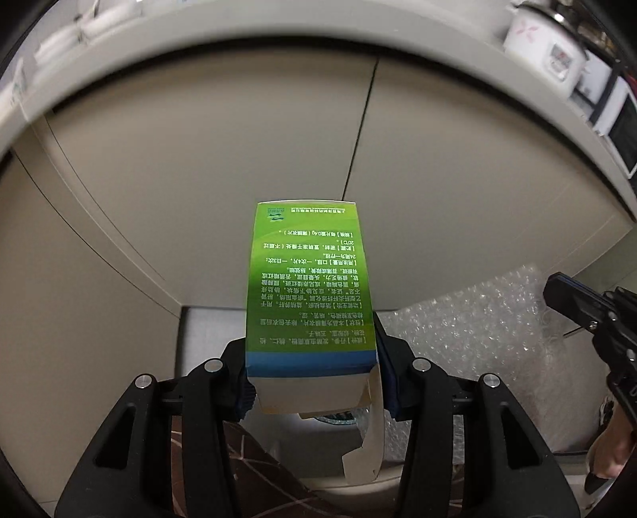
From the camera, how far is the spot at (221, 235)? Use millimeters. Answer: ~323 millimeters
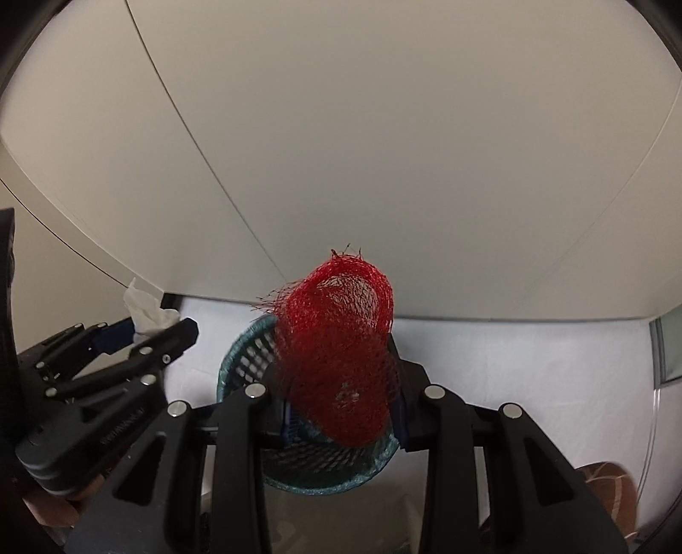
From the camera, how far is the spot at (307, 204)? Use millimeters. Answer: ~235 millimeters
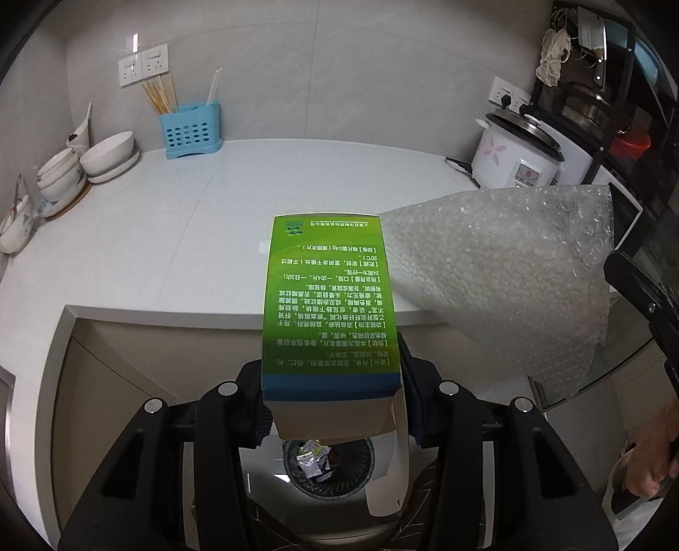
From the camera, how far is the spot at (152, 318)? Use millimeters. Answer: ~255 millimeters
